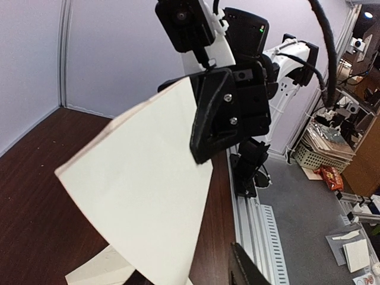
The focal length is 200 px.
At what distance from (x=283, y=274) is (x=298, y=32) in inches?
28.90

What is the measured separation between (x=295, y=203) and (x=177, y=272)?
62.1 cm

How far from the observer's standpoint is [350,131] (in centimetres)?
281.7

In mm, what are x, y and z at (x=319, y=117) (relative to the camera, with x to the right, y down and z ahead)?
(811, -200, 1123)

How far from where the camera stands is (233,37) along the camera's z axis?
0.21 metres

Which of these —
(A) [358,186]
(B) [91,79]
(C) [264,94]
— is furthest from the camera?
(A) [358,186]

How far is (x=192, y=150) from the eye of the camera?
11.7 cm

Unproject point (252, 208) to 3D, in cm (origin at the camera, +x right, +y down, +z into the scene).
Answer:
(16.1, 16.9, 53.1)

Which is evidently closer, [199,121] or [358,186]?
[199,121]

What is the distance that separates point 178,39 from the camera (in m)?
0.15

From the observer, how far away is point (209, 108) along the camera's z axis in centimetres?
13.2

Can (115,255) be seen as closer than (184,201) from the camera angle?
No

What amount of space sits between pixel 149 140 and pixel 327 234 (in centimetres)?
66.4

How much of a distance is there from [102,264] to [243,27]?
1.432ft

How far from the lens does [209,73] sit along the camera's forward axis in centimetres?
15.4

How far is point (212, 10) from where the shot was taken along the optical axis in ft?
0.45

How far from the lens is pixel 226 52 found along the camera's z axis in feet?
0.54
